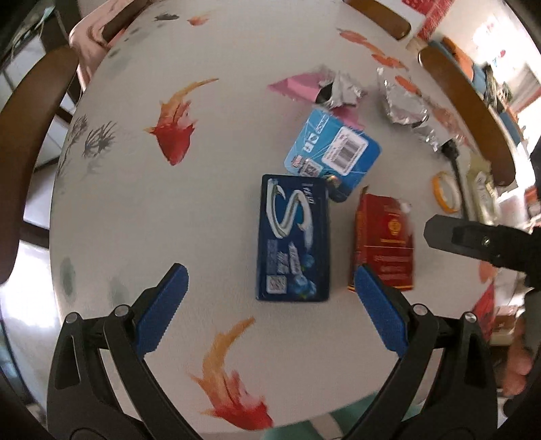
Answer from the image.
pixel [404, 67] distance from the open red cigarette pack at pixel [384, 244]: 46.7 cm
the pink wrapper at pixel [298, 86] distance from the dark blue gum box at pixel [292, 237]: 11.3 cm
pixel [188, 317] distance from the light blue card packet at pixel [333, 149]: 16.4 cm
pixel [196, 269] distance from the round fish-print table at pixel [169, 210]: 5.0 cm
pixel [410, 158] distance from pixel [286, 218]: 18.9 cm
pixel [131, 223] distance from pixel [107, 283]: 5.5 cm
